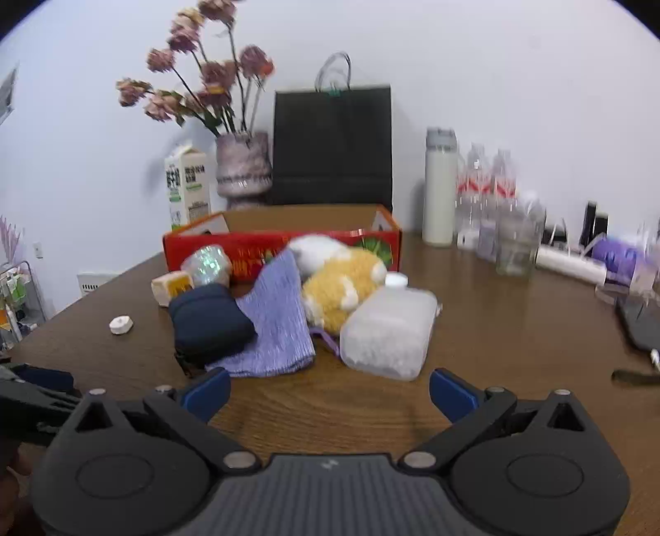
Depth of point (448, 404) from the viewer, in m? 0.111 meters, roughly.
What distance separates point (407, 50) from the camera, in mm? 522 millimeters or so.
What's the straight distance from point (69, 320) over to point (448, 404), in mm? It's about 445 millimeters.
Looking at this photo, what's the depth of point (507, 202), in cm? Looks like 58.2 centimeters.
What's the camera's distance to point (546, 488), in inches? The depth is 1.5 inches.
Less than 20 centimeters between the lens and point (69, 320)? Nope.
